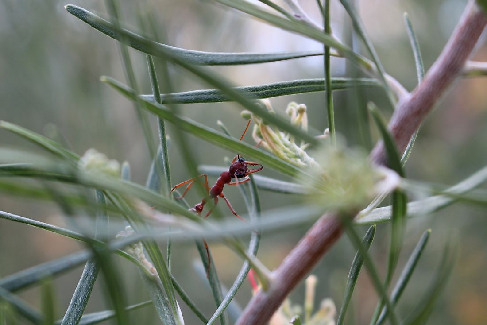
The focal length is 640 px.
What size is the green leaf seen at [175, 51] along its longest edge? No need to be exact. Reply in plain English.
3 cm or so.
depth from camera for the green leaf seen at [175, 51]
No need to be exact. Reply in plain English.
Its depth is about 8 cm.
